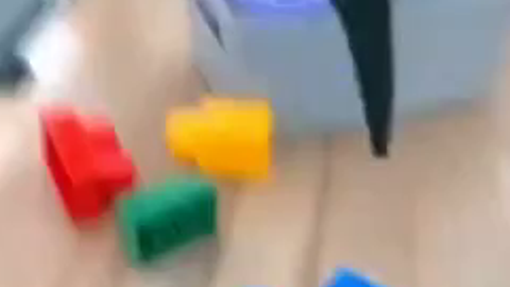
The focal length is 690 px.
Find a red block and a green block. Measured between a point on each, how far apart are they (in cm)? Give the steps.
Red block: at (88, 160), depth ≈ 35.5 cm
Green block: at (168, 211), depth ≈ 33.4 cm
Difference across the image ≈ 5.1 cm
Depth difference = 35.5 − 33.4 = 2.1 cm
Distance = √(difference across the image² + depth difference²) = √(5.1² + 2.1²) = 5.5 cm
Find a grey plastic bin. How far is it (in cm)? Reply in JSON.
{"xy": [268, 54], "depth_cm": 36.9}
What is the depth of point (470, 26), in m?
0.389
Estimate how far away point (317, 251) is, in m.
0.349
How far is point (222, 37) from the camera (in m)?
0.385
